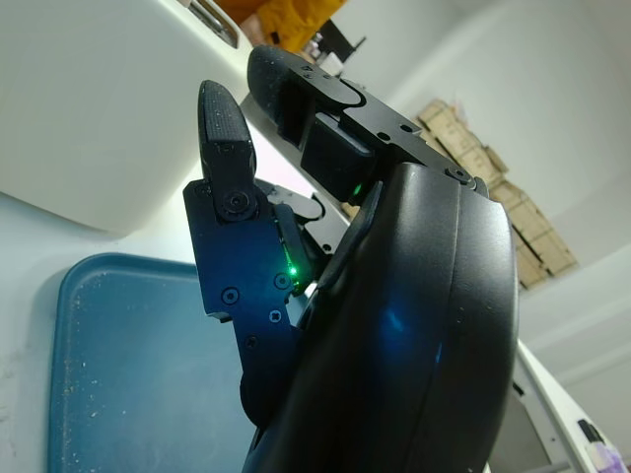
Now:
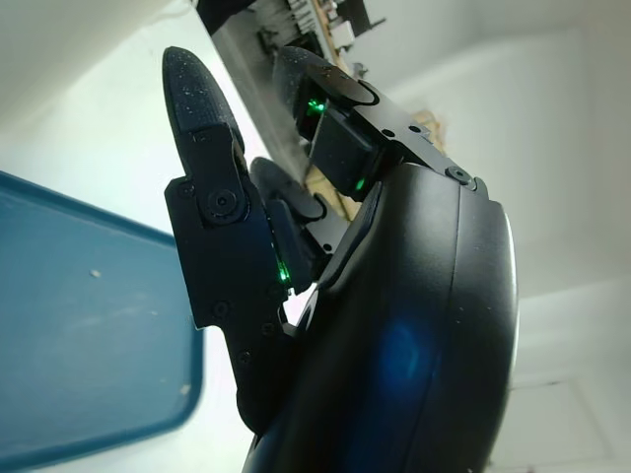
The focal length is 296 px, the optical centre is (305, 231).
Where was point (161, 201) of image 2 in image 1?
hidden
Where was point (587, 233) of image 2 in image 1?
out of view
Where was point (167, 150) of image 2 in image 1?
hidden
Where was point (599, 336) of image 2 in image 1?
out of view
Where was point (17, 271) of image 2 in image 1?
[184, 332]
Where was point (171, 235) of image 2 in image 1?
hidden
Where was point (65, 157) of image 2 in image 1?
[183, 235]
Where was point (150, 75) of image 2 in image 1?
hidden
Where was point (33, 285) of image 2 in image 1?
[198, 340]
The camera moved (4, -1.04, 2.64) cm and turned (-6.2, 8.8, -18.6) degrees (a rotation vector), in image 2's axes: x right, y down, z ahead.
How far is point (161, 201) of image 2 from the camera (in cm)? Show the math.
Match in image 1: hidden, so can't triangulate
Depth by eye ≈ 30.1 cm
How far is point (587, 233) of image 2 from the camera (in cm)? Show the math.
Match in image 1: out of view, so can't triangulate
Depth by eye ≈ 273.8 cm
